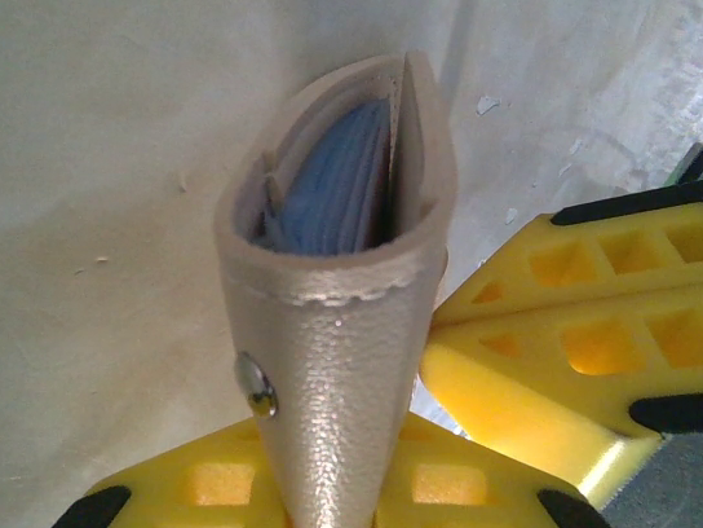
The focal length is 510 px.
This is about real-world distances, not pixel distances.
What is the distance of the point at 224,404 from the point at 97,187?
0.059 m

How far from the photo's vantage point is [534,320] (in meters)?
0.093

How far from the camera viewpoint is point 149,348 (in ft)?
0.294

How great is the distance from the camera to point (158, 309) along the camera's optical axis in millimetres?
88

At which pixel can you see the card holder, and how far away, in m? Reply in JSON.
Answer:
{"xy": [334, 311], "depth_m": 0.045}

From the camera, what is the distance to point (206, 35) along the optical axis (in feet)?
0.240

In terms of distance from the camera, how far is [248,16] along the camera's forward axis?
0.077 metres

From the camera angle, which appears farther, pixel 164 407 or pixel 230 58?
pixel 164 407

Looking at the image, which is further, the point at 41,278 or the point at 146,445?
the point at 146,445

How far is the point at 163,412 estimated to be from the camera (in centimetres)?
9.9

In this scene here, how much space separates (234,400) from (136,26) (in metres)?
0.079

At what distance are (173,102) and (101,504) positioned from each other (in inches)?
2.15

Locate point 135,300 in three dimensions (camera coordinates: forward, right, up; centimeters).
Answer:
(8.3, -3.6, -0.6)

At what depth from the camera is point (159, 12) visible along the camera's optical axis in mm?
67

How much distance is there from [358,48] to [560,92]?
105mm

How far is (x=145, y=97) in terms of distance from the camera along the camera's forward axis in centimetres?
7.0

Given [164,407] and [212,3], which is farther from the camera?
[164,407]

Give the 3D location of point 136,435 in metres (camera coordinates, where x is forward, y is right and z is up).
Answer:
(0.096, -0.041, -0.033)
